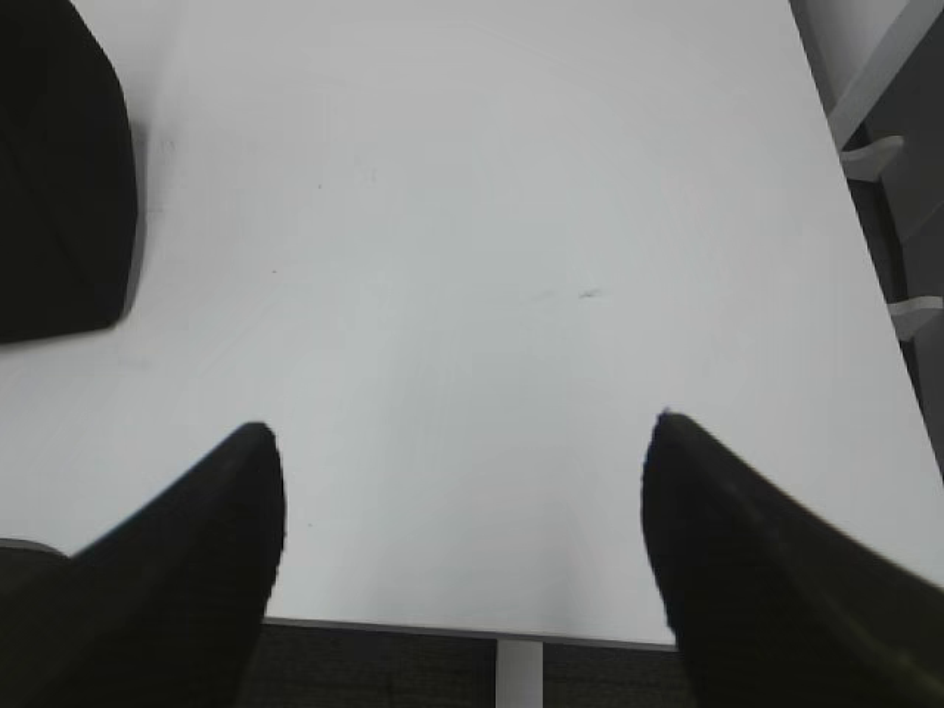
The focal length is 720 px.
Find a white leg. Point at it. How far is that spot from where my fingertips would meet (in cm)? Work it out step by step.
Where the fingertips would meet: pixel (468, 479), depth ~ 12.1 cm
White leg: pixel (516, 680), depth ~ 92.2 cm
Ahead = object depth - fingertip depth = 92.2 - 12.1 = 80.1 cm
Right of the fingertips ~ 5.4 cm
Down from the fingertips ~ 42.2 cm
Straight-line distance = sqrt(ahead**2 + right**2 + down**2) = sqrt(80.1**2 + 5.4**2 + 42.2**2) = 90.7 cm
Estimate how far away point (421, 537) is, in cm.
31.6
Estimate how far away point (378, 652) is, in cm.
95.7
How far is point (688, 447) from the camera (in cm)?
10.5
